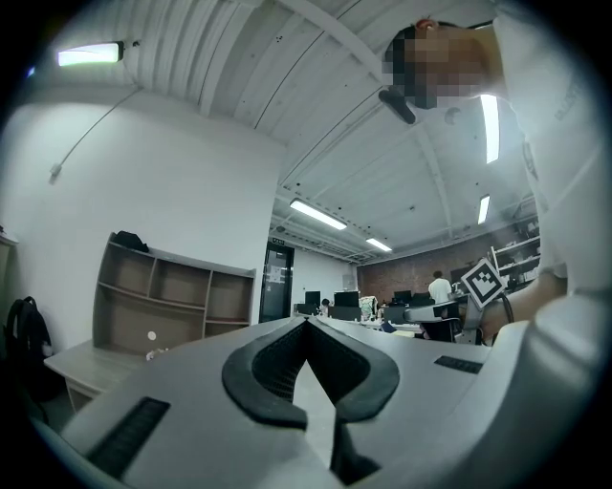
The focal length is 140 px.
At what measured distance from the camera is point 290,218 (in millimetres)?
3099

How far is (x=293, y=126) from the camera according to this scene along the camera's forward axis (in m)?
1.362

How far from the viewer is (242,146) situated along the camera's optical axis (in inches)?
46.42

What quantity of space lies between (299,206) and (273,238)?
1502 mm

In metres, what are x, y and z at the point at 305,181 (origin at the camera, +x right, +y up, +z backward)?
(0.035, 0.996, -2.191)

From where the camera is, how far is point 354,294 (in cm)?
246.1

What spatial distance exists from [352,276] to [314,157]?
4847 millimetres

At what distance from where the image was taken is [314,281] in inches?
174.89

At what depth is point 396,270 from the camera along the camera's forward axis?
14.389 feet

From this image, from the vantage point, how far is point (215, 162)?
977 mm

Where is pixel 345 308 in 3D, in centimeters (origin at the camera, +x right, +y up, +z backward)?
(77.6, -119.7, -244.8)

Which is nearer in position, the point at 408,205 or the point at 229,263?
the point at 229,263

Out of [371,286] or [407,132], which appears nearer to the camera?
[407,132]

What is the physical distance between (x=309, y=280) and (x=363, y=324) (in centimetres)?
245.7

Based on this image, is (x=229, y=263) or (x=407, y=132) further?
(x=407, y=132)

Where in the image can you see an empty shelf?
(171, 303)

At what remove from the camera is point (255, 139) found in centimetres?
130.7

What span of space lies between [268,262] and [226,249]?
3.065m
